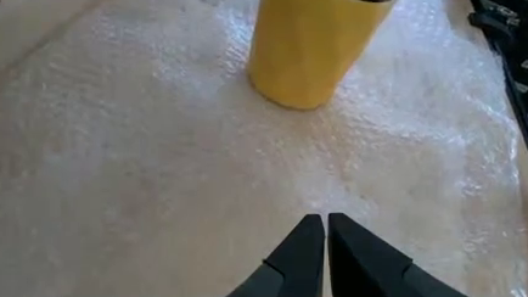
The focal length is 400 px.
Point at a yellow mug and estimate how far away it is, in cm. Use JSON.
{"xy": [316, 24], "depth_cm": 25.1}
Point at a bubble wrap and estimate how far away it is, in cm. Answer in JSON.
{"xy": [111, 185], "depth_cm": 22.1}
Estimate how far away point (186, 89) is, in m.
0.288
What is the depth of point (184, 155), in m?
0.249
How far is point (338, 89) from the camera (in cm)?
34.3
